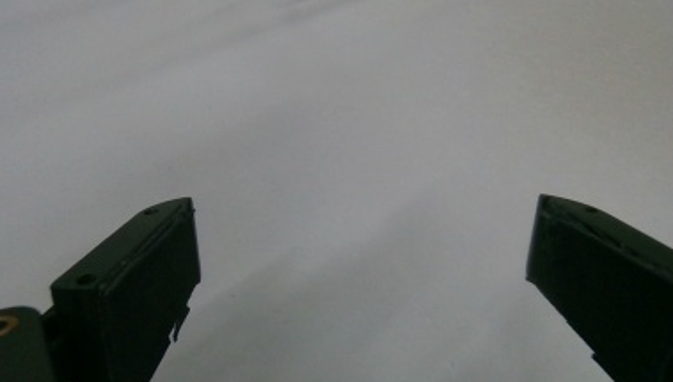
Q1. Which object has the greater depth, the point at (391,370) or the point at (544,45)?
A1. point at (544,45)

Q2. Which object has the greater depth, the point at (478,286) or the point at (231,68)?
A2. point at (231,68)

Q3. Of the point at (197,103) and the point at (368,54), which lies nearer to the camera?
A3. point at (197,103)

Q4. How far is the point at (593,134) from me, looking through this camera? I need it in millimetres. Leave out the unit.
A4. 181

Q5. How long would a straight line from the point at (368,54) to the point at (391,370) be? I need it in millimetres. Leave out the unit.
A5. 148

